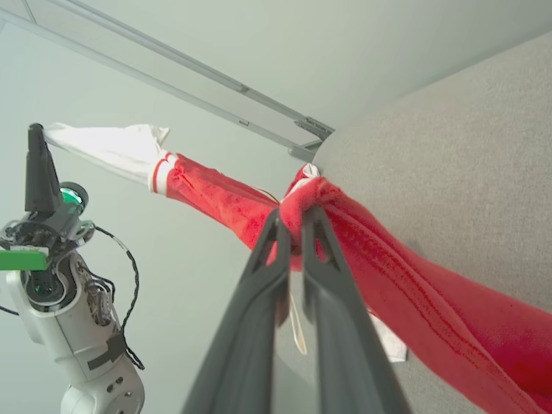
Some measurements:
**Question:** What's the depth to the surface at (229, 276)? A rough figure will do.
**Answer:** 128 centimetres or so.

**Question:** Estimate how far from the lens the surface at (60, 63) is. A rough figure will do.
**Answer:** Roughly 108 centimetres from the viewpoint.

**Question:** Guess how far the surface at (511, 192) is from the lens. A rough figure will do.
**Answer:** About 35 centimetres.

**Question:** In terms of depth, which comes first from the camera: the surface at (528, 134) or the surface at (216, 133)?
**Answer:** The surface at (528, 134) is in front.

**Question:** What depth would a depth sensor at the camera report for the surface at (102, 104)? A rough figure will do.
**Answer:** Looks like 113 centimetres.

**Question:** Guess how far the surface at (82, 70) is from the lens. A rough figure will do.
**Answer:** Maybe 110 centimetres.

